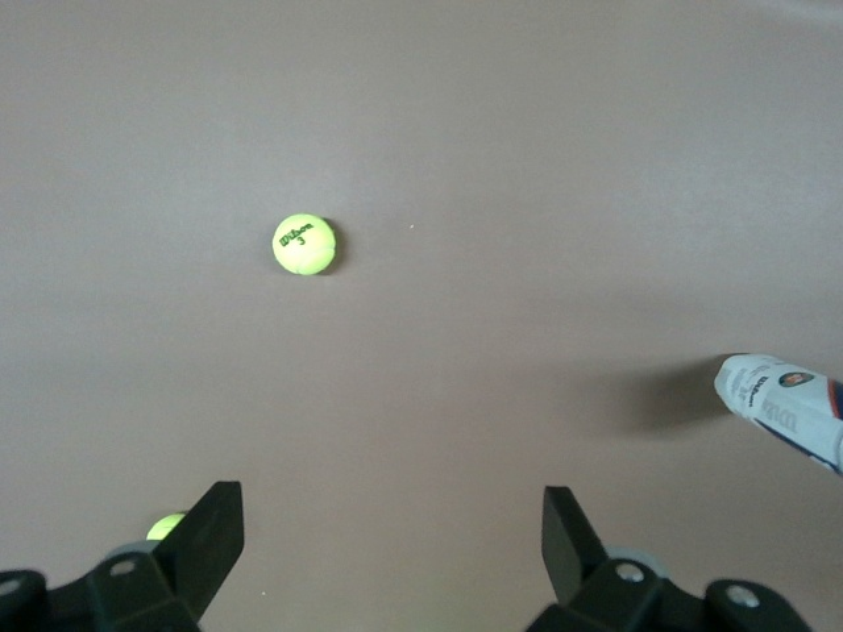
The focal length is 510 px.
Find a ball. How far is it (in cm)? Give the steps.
Position in the image: (303, 242)
Edges: (273, 244), (335, 244)
Size in pixels = 335 - 273 = 62 px
Physical size ~ 6.8 cm
Depth = focal length * physical size / size in pixels = 510 * 6.8 / 62 = 55.9 cm
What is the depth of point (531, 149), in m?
0.583
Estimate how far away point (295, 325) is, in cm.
63.3
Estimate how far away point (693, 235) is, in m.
0.585
